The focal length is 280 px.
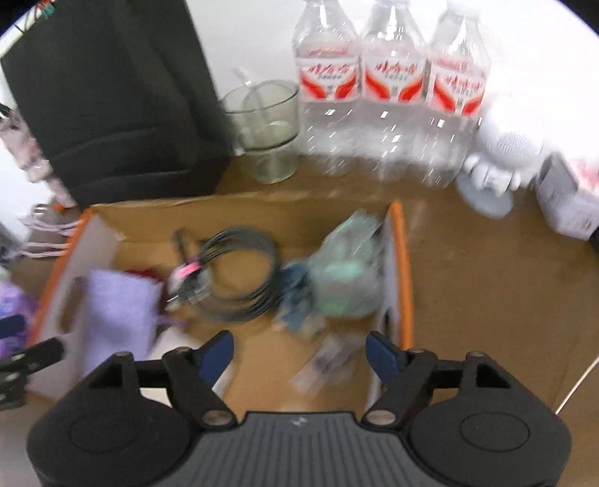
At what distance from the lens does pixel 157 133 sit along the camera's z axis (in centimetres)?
22.1

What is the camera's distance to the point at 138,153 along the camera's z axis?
0.24 m

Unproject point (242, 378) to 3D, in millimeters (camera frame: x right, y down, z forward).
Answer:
(-46, 89, 211)

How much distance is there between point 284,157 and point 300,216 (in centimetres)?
11.3

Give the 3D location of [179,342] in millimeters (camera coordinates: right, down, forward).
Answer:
(-93, 55, 195)

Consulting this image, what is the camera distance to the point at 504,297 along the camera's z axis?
218mm

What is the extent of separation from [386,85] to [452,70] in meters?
0.07

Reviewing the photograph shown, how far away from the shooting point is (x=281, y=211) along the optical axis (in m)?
0.22

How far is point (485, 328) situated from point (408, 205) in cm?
15.4

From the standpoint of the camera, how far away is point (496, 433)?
0.04 metres

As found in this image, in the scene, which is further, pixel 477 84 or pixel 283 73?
pixel 283 73

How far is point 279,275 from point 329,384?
99 mm

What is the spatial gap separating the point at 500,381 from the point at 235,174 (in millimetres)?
346

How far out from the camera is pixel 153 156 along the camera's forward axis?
9.79 inches

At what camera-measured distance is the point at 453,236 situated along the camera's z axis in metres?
0.26

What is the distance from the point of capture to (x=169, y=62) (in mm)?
186

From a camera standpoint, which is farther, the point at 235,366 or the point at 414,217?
the point at 414,217

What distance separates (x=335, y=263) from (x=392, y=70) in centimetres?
17.8

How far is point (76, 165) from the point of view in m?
0.26

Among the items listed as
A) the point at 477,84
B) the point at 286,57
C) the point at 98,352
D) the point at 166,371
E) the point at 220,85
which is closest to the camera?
the point at 166,371

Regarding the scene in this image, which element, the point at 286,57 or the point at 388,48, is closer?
the point at 388,48

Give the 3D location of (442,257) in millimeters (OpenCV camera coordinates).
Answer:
(141, -12, 248)

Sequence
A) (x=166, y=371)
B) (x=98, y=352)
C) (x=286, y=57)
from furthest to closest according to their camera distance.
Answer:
(x=286, y=57)
(x=98, y=352)
(x=166, y=371)
